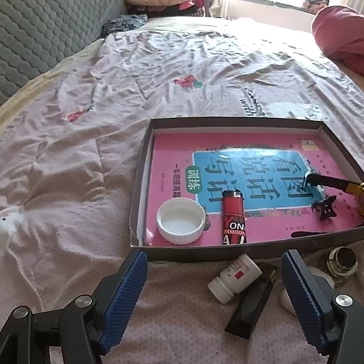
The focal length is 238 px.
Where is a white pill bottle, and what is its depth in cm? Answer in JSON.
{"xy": [235, 278], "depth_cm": 20.1}
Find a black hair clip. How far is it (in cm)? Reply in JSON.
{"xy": [326, 209], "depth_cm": 26.6}
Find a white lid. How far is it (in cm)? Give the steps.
Location: (181, 221)
Endpoints: (156, 217), (205, 224)
Size in the image = √((205 − 156)² + (224 − 217)²) = 49 px
Physical size ≈ 5.1 cm
Distance = focal length × physical size / size in the image = 238 × 5.1 / 49 = 24.8 cm
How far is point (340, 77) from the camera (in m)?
0.693
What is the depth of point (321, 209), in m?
0.274
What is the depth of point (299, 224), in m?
0.266
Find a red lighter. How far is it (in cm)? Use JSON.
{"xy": [234, 218], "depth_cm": 25.2}
